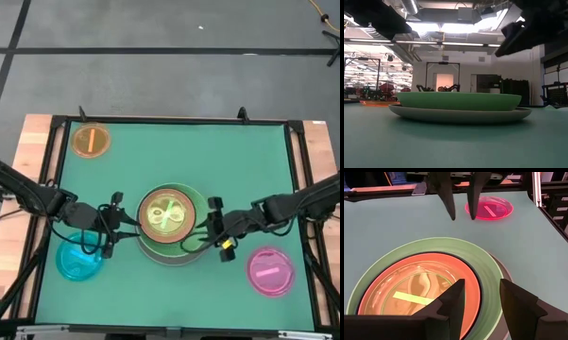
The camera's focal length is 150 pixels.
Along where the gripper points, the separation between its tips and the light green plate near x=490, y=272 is 17 cm.
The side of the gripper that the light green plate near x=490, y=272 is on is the right.
